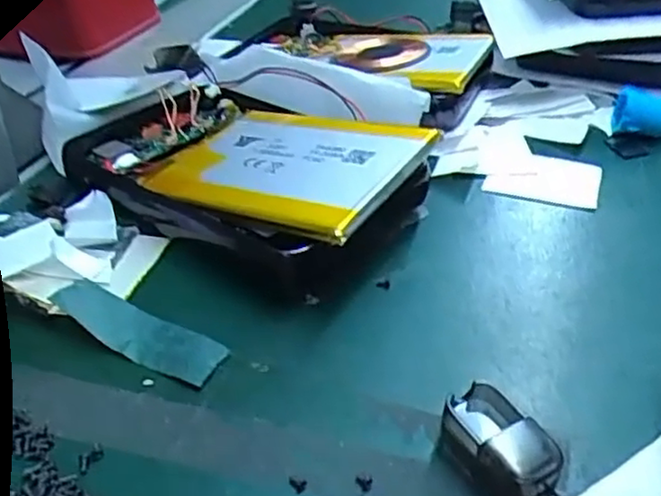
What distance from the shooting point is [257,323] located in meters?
0.182

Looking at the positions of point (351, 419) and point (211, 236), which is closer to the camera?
point (351, 419)

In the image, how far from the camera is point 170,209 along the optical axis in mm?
208

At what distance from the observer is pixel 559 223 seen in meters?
0.223

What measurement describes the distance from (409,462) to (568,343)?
0.059 m

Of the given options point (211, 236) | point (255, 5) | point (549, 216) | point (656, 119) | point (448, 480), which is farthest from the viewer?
point (255, 5)

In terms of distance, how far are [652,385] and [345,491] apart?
79mm

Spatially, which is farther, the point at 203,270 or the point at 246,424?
the point at 203,270

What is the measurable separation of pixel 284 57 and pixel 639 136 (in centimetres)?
13.9

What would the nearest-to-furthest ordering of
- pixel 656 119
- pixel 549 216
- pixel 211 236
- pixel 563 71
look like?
1. pixel 211 236
2. pixel 549 216
3. pixel 656 119
4. pixel 563 71

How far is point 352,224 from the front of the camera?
0.180m

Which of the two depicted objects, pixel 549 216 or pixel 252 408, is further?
pixel 549 216

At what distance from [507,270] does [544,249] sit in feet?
0.054

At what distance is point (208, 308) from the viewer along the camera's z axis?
18.7cm

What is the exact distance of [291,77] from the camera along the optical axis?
261mm

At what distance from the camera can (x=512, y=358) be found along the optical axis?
0.175 meters

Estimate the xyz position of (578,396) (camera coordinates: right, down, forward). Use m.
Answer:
(0.059, 0.035, 0.165)

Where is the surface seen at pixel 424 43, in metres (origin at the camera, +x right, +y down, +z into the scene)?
(0.040, -0.087, 0.296)

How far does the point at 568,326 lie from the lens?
0.186 metres

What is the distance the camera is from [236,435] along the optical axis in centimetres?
15.4

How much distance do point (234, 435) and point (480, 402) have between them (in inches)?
2.14

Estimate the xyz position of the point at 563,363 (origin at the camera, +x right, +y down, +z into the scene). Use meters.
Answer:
(0.058, 0.029, 0.174)

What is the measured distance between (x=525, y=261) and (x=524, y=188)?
0.044m
